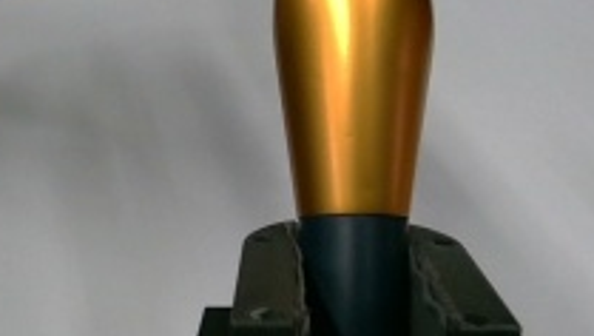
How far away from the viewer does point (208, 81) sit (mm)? 349mm.
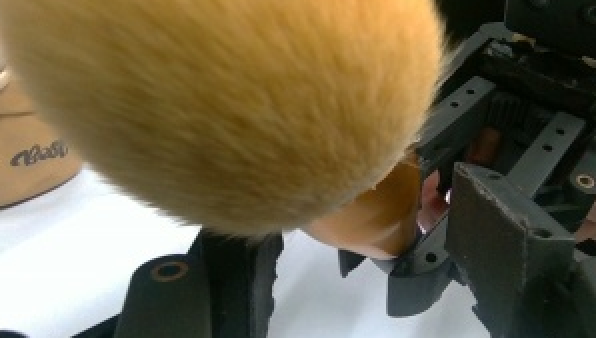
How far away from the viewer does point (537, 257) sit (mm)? 78mm.
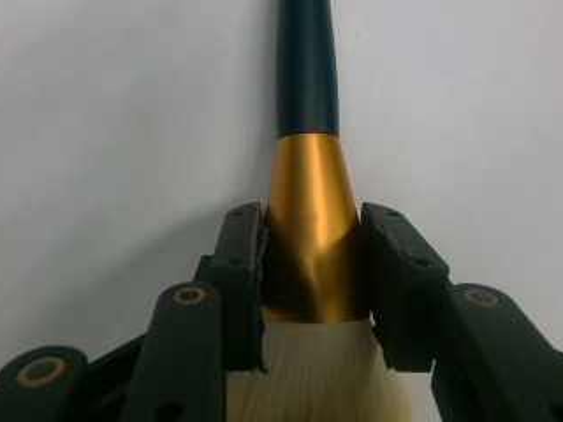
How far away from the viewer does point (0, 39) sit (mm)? 103mm.
